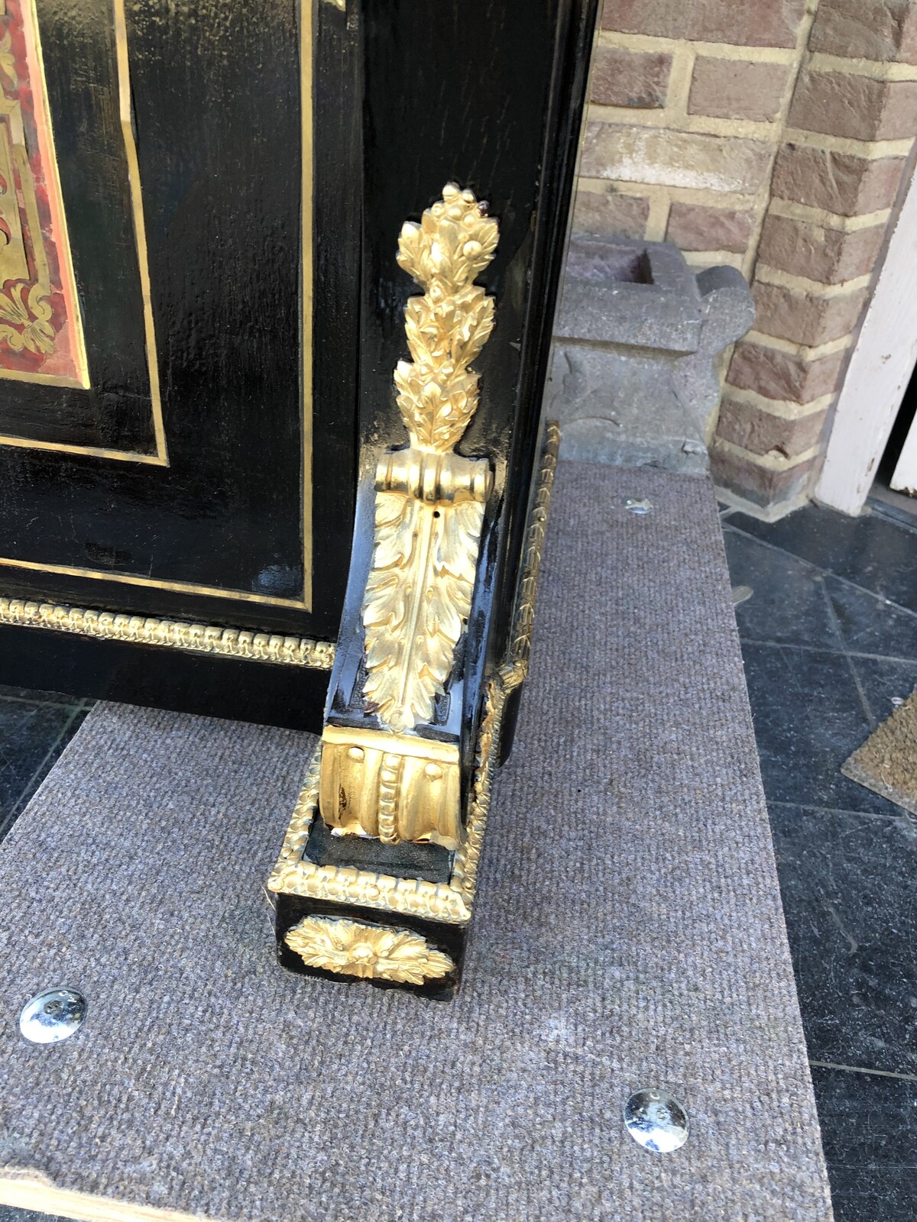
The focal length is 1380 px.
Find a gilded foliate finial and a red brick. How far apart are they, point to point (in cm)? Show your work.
Gilded foliate finial: at (444, 318), depth ≈ 65.9 cm
Red brick: at (675, 158), depth ≈ 137.0 cm
Difference across the image ≈ 38.2 cm
Depth difference = 137.0 − 65.9 = 71.1 cm
Straight-line distance = √(difference across the image² + depth difference²) = √(38.2² + 71.1²) = 80.7 cm
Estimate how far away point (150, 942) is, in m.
0.801
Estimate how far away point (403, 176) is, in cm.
64.1
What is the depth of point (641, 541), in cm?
125.5
